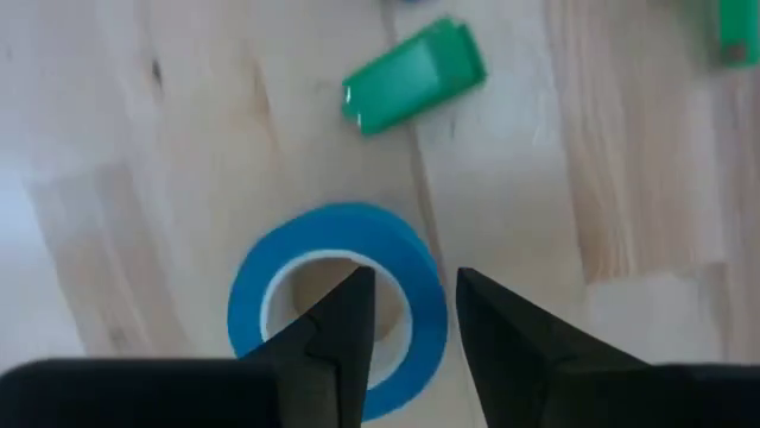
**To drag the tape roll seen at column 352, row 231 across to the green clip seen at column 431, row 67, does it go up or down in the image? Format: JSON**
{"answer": "up"}

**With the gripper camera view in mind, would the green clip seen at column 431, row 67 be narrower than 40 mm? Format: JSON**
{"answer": true}

